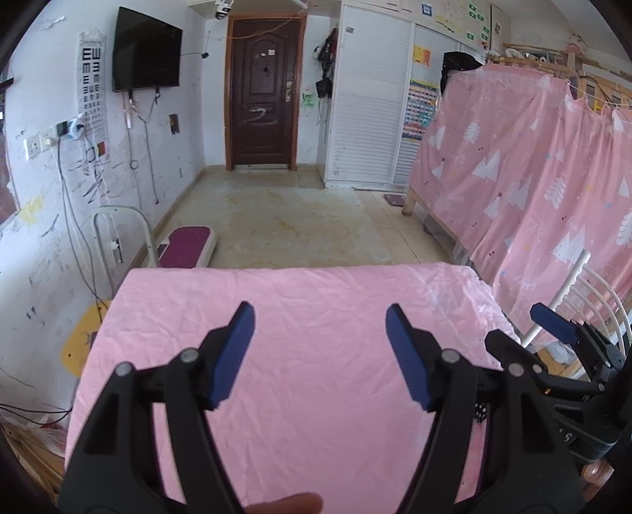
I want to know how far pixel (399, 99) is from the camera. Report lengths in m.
2.04 m

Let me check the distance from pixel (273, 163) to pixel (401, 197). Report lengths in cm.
161 cm

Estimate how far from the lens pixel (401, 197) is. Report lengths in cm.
250 cm

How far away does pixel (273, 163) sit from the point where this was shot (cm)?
290 cm

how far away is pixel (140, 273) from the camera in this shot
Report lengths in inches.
12 in

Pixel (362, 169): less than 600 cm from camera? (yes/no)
yes

